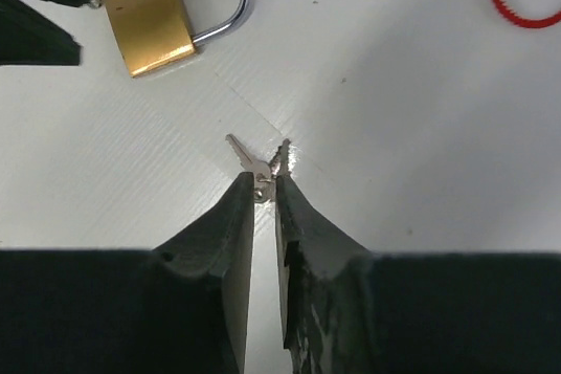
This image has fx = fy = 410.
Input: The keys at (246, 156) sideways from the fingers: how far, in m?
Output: 0.014 meters to the left to line up with the keys at (246, 156).
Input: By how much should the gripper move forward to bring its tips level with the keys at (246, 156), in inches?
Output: About 3.6 inches along the axis.
